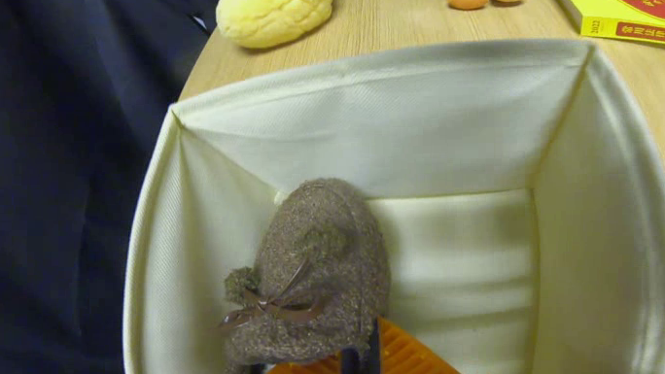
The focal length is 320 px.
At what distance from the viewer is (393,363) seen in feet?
0.31

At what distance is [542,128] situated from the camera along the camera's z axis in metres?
0.15

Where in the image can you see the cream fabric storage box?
(413, 124)

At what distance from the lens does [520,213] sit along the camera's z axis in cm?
20.8

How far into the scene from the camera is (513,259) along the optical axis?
0.20 m

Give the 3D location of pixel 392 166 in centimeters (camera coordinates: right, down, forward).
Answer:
(3.9, -1.5, 20.6)

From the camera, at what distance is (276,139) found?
0.624ft

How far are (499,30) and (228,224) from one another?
1.212 feet

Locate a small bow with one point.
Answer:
(266,308)

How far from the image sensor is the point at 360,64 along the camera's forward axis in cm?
13.1

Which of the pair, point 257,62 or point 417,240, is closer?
point 417,240

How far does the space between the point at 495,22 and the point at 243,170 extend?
0.34 meters

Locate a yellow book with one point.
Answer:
(631, 7)

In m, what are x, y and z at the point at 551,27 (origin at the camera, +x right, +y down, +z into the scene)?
(0.258, -0.227, 0.271)

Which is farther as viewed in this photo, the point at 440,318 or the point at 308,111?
the point at 440,318

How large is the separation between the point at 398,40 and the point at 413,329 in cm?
35.2

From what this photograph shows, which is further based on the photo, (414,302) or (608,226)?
(414,302)

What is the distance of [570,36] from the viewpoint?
259mm

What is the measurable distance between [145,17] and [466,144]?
2.694 feet

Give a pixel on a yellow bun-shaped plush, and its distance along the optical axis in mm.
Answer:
(274, 4), 318 mm

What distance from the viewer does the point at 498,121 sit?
0.15 m
